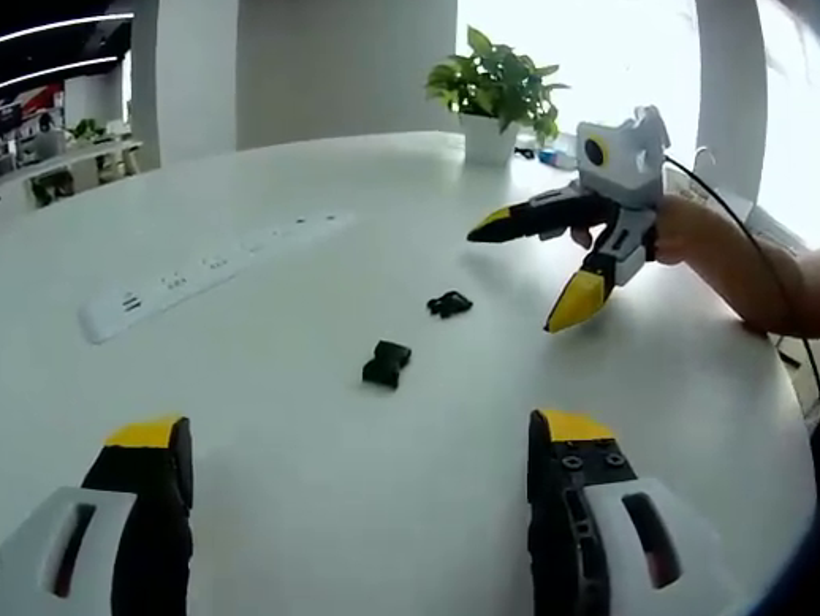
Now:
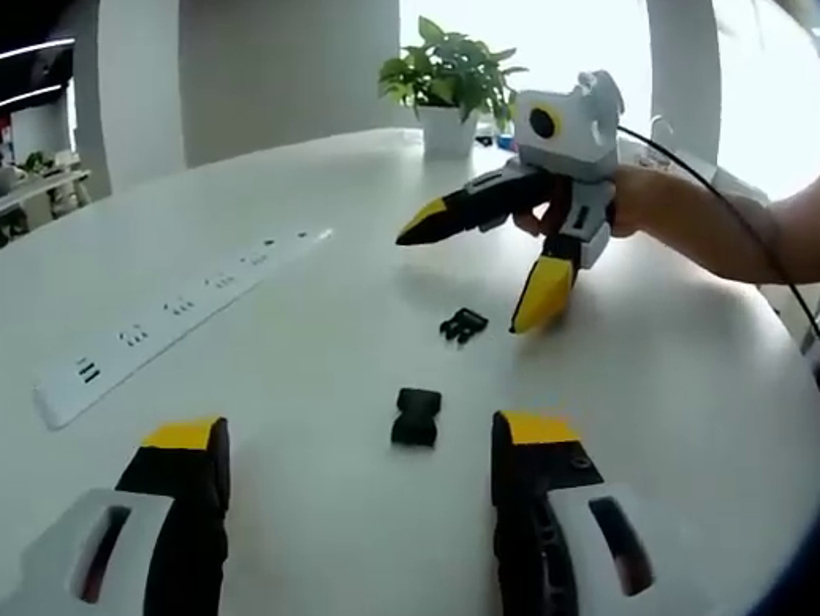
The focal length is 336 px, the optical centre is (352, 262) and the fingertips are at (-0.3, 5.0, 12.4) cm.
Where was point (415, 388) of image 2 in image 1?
[394, 344]
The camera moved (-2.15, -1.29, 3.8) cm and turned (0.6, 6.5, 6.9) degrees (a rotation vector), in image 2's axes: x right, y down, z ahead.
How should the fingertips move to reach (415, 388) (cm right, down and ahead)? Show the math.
Same point in image 1: (394, 344)
Lens distortion: small
Without the rotation = (394, 344) rotated by (-0.6, -6.5, -6.9) degrees = (365, 344)
Parallax in x = 365 - 415 = -50 px
Pixels from centre = 365 - 352 = 13 px
Depth = (focal length × move right - pixels from centre × move ahead) / parallax = (336 × (-2.15) - 13 × 3.8) / (-50) = (-722.4 - 49.4) / (-50) = -771.8 / (-50) = 15.4 cm
Right of the camera ≈ 3.1 cm
Down from the camera ≈ 6.2 cm
From the fingertips = (right, down, depth) - fingertips = (3.1, 6.2, 15.4) - (-0.3, 5.0, 12.4) = (3.4, 1.2, 3.0) cm
Between the fingers? no
